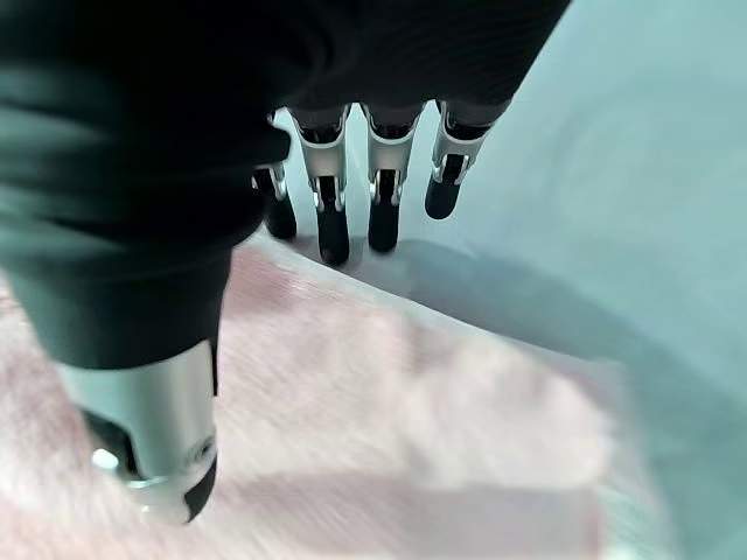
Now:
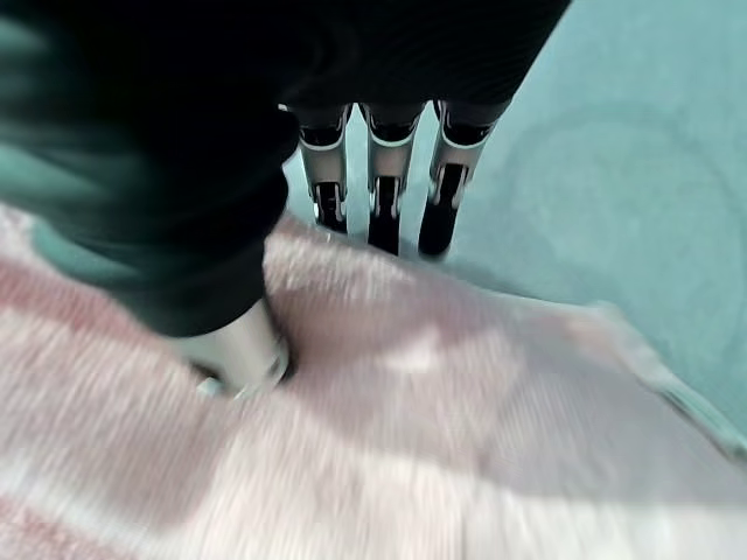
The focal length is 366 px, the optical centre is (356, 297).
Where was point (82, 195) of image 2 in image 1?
on the gripper
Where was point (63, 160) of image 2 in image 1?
on the gripper
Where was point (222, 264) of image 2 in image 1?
on the gripper
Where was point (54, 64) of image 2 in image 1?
on the gripper
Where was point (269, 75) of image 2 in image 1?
on the gripper
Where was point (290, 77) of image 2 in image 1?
on the gripper
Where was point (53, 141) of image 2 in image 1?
on the gripper
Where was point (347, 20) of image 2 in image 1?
on the gripper
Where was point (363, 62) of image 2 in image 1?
on the gripper
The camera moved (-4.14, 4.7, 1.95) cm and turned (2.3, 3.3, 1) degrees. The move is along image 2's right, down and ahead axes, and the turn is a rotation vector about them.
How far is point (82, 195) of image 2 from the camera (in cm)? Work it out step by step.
Same point in image 1: it moves with the camera, so can't triangulate
Depth by eye ≈ 5.3 cm
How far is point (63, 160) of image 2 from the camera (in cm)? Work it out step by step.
Same point in image 1: it moves with the camera, so can't triangulate
Depth by eye ≈ 5.0 cm
